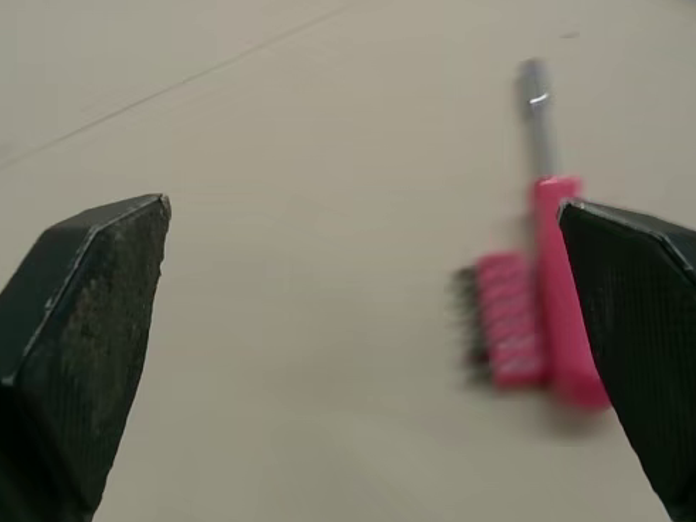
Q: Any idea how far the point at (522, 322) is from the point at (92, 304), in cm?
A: About 15.7 cm
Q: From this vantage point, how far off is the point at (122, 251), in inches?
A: About 3.1 in
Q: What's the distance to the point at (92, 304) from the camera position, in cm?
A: About 6.8 cm
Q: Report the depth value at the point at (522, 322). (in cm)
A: About 19.4 cm
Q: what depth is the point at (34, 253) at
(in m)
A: About 0.068 m
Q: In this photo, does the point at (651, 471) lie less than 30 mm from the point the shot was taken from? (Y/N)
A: N
